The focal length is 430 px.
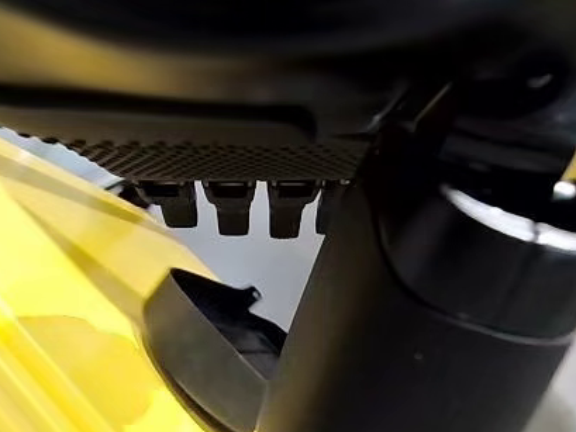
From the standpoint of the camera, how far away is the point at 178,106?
0.197ft

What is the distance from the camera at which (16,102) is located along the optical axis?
2.38 inches

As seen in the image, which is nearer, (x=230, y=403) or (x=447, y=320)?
(x=447, y=320)

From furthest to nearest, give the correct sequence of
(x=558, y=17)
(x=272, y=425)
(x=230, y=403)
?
(x=230, y=403) → (x=272, y=425) → (x=558, y=17)

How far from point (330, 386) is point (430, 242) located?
0.025m

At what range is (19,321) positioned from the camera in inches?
6.10

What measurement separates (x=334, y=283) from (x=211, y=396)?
18.6 centimetres

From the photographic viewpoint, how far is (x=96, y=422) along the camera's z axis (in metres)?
0.142

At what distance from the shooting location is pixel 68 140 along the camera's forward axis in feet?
0.234

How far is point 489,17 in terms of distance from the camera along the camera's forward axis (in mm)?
48

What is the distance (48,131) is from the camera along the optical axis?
68 millimetres

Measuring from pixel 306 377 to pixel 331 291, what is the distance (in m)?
0.015

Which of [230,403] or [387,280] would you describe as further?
[230,403]

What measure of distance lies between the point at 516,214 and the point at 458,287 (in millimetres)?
10

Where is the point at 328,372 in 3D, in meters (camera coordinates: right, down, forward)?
(0.006, 0.023, 0.060)

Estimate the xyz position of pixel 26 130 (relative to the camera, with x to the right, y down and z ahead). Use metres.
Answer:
(-0.042, -0.014, 0.068)

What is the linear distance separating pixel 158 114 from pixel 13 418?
132 millimetres

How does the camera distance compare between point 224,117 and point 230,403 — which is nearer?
point 224,117

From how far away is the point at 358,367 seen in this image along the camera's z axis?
2.24 inches

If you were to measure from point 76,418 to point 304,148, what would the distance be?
130mm

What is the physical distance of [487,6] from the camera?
0.156 ft

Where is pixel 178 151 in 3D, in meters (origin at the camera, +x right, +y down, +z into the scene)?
(-0.020, -0.011, 0.077)

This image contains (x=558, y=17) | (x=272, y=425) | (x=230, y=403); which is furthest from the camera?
(x=230, y=403)
